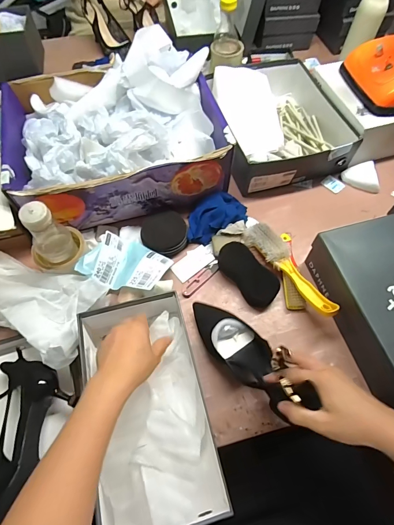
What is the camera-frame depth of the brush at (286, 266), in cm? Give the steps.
Edges: (248, 226), (337, 311)
Real span across the view ~ 22.5 cm
Span in pixels = sqrt((337 - 248)**2 + (311 - 226)**2) = 123 px
Focal length ~ 320 px
Depth = focal length * real span / span in pixels = 320 * 22.5 / 123 = 58.5 cm
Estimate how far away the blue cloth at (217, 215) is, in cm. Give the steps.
Edges: (188, 241), (245, 206)
Real span across the view ~ 13.7 cm
Span in pixels = sqrt((245 - 188)**2 + (241 - 206)**2) = 67 px
Depth = focal length * real span / span in pixels = 320 * 13.7 / 67 = 65.4 cm
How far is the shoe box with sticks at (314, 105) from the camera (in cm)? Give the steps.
Edges: (293, 59), (292, 185)
Real span across the view ~ 29.6 cm
Span in pixels = sqrt((293 - 292)**2 + (185 - 59)**2) = 126 px
Depth = focal length * real span / span in pixels = 320 * 29.6 / 126 = 75.2 cm
